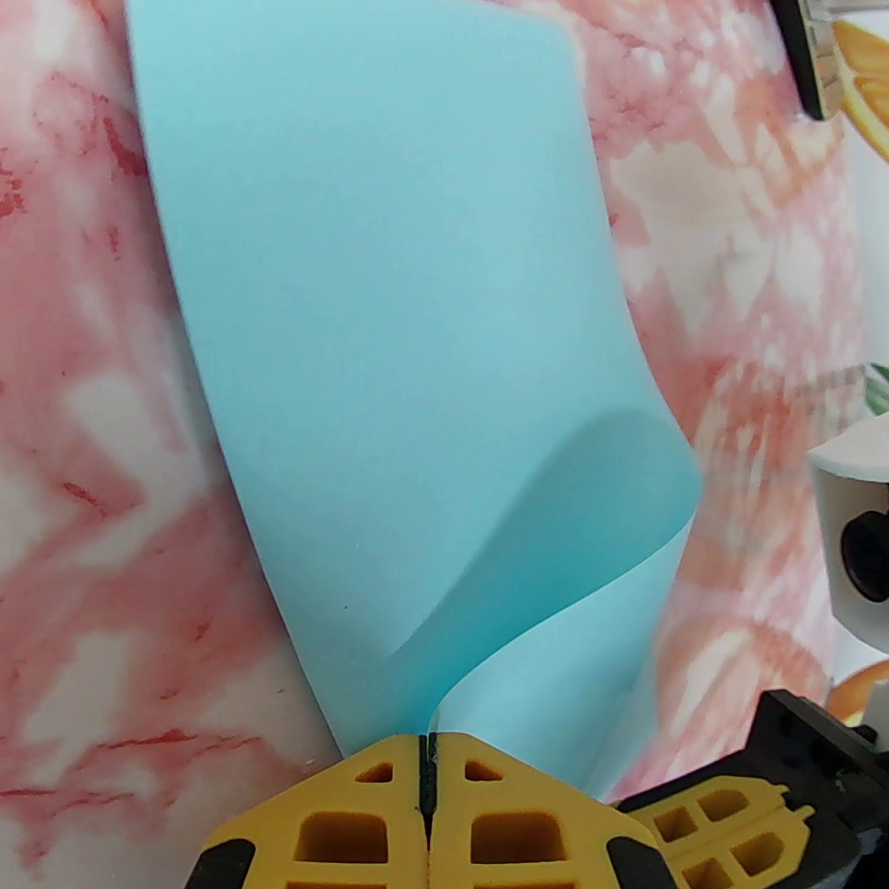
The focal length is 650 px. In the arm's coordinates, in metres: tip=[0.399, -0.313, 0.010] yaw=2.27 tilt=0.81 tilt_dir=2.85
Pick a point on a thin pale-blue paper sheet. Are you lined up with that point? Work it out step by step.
Thin pale-blue paper sheet: pixel (462, 461)
Going straight down, the gripper lands at: (380, 736)
Offset right in the picture ≈ 0.018 m
Offset up in the picture ≈ 0.043 m
Picture right, in the arm's axes = (cos(yaw), sin(yaw)) = (cos(2.27), sin(2.27)) = (-0.644, 0.765)
Picture up, in the arm's axes = (-sin(yaw), cos(yaw)) = (-0.765, -0.644)
Move = offset right * picture right + offset up * picture up = 0.018 * (-0.644, 0.765) + 0.043 * (-0.765, -0.644) = (-0.044, -0.014) m
New position = tip + move = (0.399, -0.313) + (-0.044, -0.014) = (0.355, -0.327) m
Distance to move = sqrt((-0.044)^2 + (-0.014)^2) = 0.046 m
Lined up (within 0.02 m)? 0.046 >= 0.02, so no
